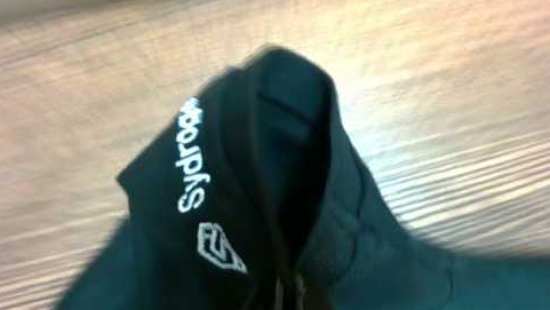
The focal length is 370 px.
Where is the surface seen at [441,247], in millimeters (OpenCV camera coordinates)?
(91, 51, 198)

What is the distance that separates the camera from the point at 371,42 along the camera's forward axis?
220mm

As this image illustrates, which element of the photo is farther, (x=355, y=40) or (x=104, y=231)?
(x=355, y=40)

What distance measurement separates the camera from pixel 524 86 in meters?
0.22

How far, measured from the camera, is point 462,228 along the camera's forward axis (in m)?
0.20

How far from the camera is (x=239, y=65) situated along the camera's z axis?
8.45 inches

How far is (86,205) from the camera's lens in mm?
197

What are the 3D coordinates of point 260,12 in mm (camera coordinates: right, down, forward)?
(-9, -85, 222)

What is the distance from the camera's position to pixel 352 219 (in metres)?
0.19

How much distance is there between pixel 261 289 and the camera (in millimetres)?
79

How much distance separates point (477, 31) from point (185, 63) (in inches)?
7.05

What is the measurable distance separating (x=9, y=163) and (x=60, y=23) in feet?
0.27

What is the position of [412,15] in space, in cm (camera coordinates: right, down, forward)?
(8.5, -8.6, 22.5)

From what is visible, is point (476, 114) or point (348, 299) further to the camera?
point (476, 114)

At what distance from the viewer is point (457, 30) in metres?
0.22

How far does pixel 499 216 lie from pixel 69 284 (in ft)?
0.76

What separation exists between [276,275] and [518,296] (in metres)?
0.18

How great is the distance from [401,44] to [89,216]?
0.658ft

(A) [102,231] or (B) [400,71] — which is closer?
(A) [102,231]

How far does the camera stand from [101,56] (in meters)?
0.21

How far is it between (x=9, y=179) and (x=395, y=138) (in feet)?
0.68
